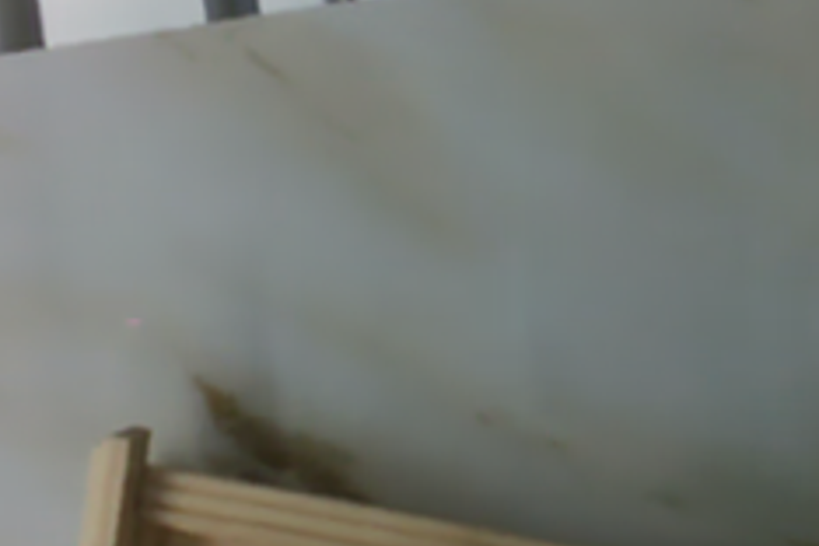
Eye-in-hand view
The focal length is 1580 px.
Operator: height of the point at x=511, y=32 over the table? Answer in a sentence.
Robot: It's 0.0 cm up.
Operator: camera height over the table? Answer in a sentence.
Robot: It's 26.8 cm up.
